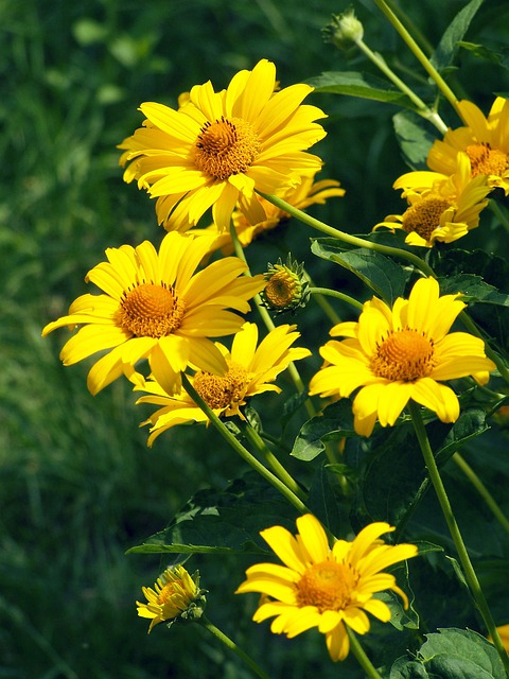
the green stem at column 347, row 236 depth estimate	22.2 in
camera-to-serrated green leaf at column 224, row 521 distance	22.8 in
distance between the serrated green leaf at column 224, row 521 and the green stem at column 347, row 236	4.5 in
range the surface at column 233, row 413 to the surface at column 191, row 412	0.7 in
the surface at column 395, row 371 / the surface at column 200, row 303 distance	3.0 in
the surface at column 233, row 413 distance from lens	23.0 in
